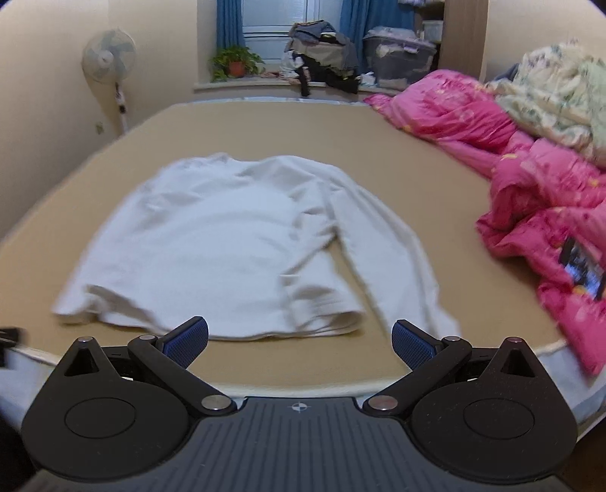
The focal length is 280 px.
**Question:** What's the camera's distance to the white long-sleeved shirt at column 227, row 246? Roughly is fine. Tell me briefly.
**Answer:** 42 centimeters from the camera.

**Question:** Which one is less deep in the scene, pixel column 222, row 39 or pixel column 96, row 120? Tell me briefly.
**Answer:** Looks like pixel column 96, row 120.

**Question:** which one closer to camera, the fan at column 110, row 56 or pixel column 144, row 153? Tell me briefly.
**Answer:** Going with pixel column 144, row 153.

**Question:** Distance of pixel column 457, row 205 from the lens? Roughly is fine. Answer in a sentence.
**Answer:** It's 61 centimeters away.

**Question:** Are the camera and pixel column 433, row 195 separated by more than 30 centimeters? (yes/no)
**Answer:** Yes

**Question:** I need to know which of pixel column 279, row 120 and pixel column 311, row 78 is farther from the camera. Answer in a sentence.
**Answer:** Pixel column 311, row 78 is more distant.

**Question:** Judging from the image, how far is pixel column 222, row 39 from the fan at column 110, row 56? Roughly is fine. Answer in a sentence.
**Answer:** I get 107 centimeters.

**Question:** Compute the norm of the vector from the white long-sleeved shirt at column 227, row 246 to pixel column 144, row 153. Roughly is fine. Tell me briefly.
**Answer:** Best guess: 59 centimeters.

